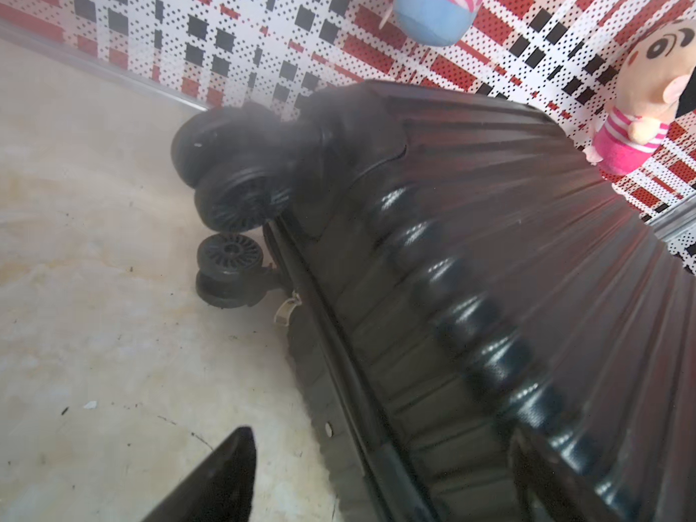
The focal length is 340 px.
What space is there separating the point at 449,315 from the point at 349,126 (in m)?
0.110

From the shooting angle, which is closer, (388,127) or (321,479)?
(388,127)

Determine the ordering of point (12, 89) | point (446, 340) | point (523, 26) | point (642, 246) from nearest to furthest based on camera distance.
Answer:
point (446, 340) < point (642, 246) < point (12, 89) < point (523, 26)

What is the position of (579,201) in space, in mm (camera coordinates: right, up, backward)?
(177, 43, -240)

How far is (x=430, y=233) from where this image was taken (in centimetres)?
15.8

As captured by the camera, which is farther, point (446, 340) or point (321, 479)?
point (321, 479)

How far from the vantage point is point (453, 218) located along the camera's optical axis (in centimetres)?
16.7

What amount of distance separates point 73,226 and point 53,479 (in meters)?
0.179

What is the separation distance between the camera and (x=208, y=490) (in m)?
0.076

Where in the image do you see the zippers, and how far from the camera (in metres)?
(343,371), 0.195 metres

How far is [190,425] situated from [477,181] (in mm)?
258

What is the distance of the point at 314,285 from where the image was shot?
210 mm

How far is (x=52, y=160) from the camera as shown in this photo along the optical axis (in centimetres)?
32.9

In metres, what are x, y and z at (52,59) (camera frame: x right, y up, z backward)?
(-0.319, 0.206, -0.396)

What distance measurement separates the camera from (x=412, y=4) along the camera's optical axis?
28.6 centimetres

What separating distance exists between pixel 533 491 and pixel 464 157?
172mm

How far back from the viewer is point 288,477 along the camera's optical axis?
27.1 centimetres

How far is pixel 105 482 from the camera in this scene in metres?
0.231
